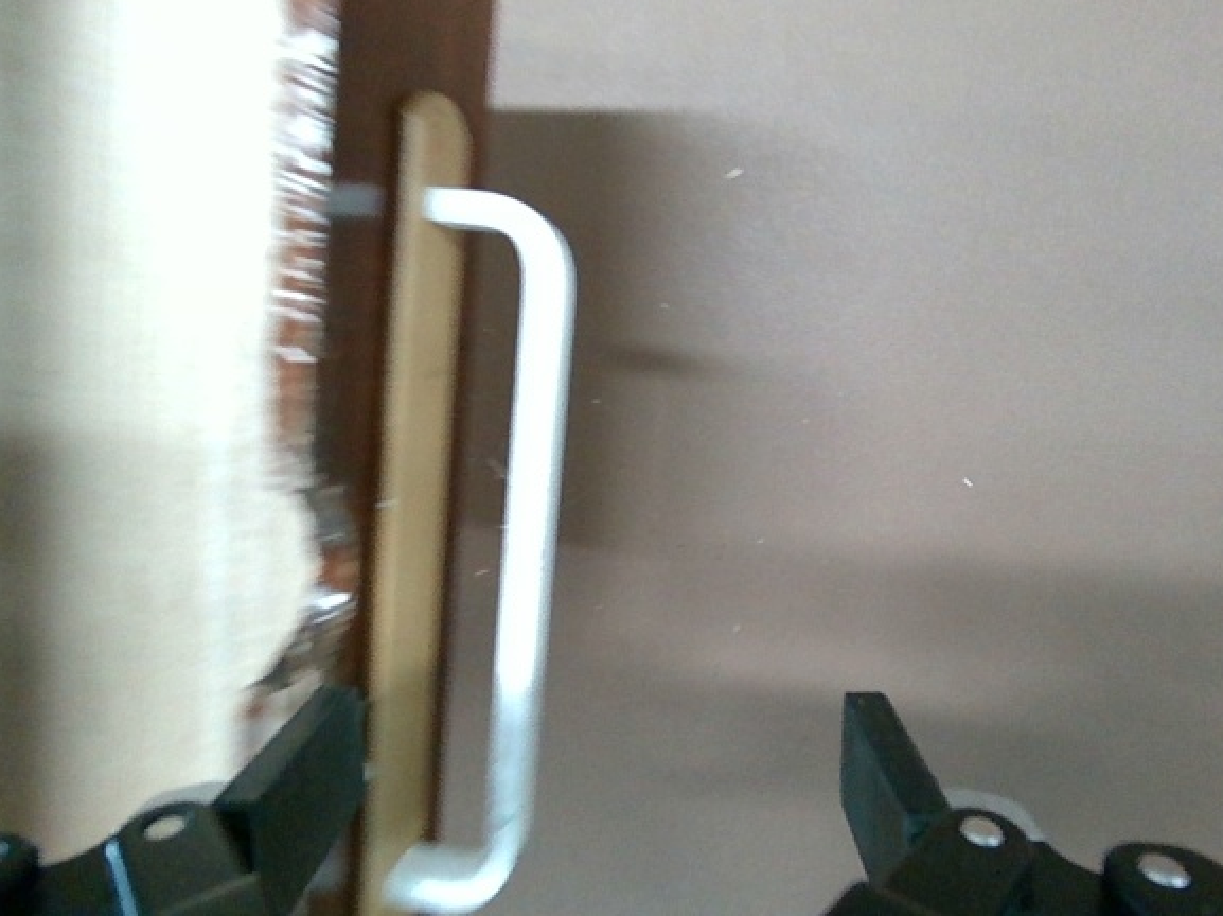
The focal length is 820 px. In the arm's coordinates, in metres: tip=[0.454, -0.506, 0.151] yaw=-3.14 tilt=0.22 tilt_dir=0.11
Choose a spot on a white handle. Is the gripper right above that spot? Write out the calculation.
White handle: at (435, 878)
Going straight down, the gripper lands at: (705, 531)
Offset right in the picture: about -0.038 m
Offset up in the picture: about -0.042 m
Picture right, in the arm's axes = (cos(yaw), sin(yaw)) = (cos(-3.14), sin(-3.14)) = (-1.000, -0.002)
Picture up, in the arm's axes = (-sin(yaw), cos(yaw)) = (0.002, -1.000)
Move = offset right * picture right + offset up * picture up = -0.038 * (-1.000, -0.002) + (-0.042) * (0.002, -1.000) = (0.038, 0.042) m
New position = tip + move = (0.454, -0.506) + (0.038, 0.042) = (0.492, -0.464) m
Distance to move = sqrt(0.038^2 + 0.042^2) = 0.057 m
Lined up (within 0.02 m)? 0.057 >= 0.02, so no
